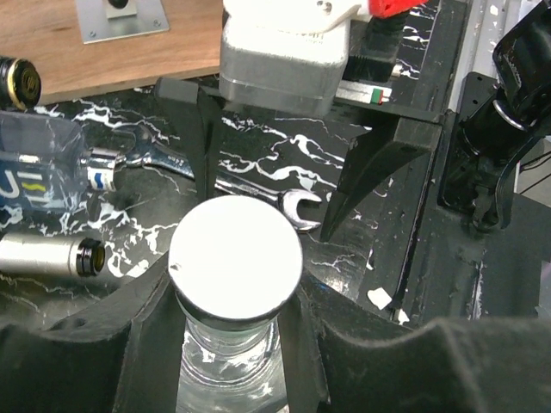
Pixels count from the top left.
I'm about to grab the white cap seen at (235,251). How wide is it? 0.035 m.
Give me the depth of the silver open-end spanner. 0.375 m.
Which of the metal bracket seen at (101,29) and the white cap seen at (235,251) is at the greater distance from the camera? The metal bracket.
